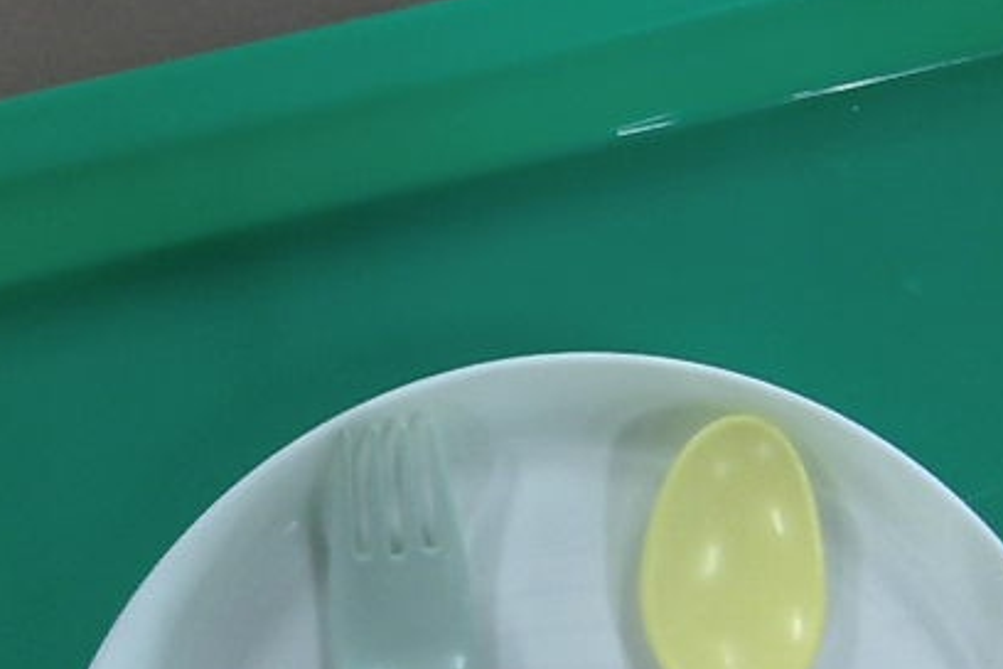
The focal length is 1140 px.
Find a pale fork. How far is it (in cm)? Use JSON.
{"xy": [406, 628], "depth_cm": 20.1}
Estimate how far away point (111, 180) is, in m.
0.203
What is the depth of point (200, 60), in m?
0.196
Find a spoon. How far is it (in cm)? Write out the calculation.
Pixel: (738, 601)
Endpoints: (655, 655), (817, 655)
Apparent span = 817 - 655 = 162 px
Physical span ≈ 2.9 cm
Depth = focal length × physical span / apparent span = 1140 × 2.9 / 162 = 20.4 cm
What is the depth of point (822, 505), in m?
0.210
